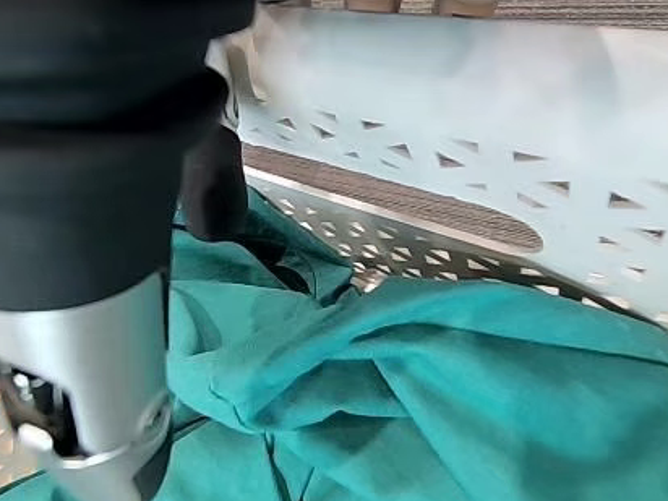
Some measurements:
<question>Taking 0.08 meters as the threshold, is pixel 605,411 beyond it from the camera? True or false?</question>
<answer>True.</answer>
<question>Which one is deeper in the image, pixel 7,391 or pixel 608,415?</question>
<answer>Pixel 608,415.</answer>
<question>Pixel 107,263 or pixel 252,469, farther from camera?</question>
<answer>Pixel 252,469.</answer>
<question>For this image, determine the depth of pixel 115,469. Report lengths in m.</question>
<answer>0.083 meters.</answer>
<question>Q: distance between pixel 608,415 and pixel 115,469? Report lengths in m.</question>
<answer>0.112 meters.</answer>
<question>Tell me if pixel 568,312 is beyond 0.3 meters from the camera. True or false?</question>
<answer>False.</answer>
